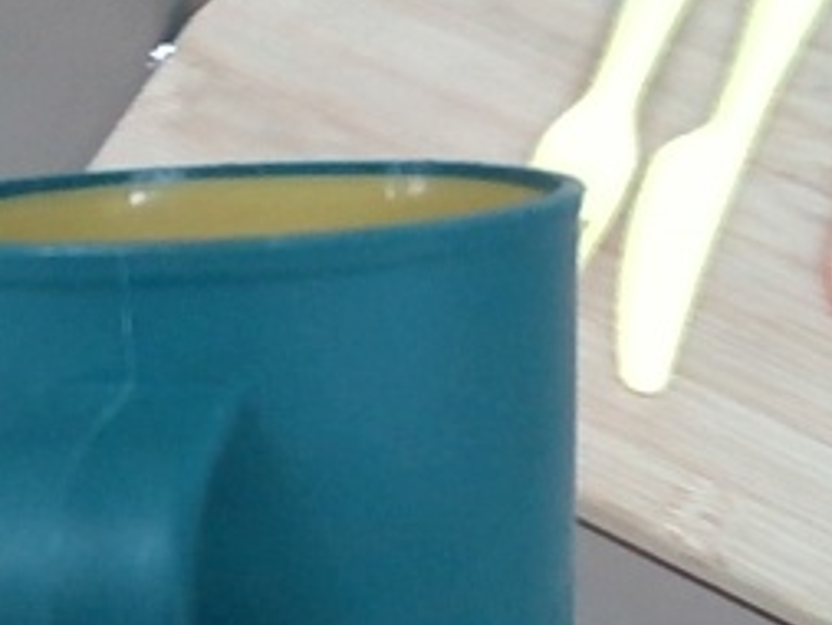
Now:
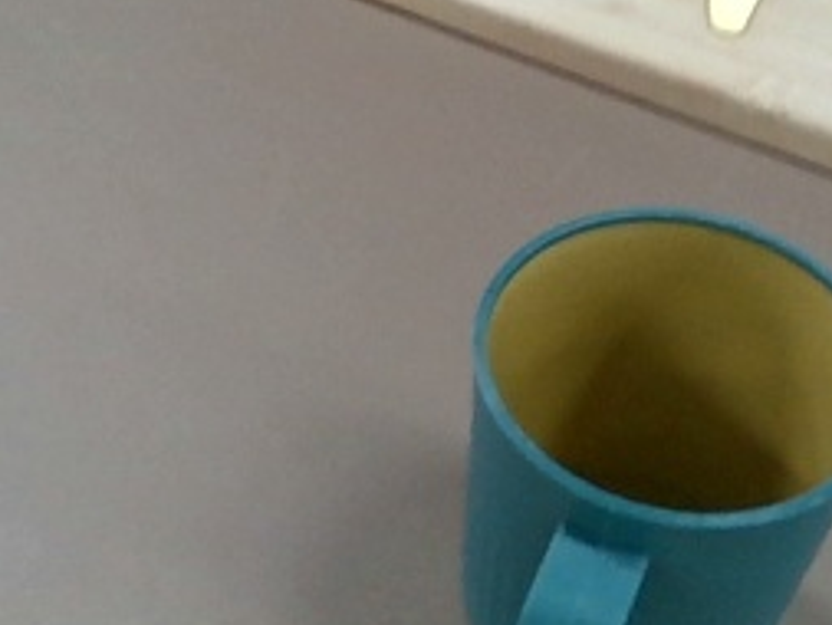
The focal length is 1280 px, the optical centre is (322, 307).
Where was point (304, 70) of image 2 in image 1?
hidden
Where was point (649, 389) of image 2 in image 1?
out of view
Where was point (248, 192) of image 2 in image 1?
out of view
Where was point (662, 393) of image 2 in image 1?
out of view
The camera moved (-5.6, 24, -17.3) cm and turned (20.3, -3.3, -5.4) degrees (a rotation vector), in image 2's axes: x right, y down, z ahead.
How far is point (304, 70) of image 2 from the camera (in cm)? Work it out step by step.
In image 1: hidden, so can't triangulate
Depth ≈ 48.1 cm
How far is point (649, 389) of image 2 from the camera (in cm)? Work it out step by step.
In image 1: out of view, so can't triangulate
Depth ≈ 31.4 cm
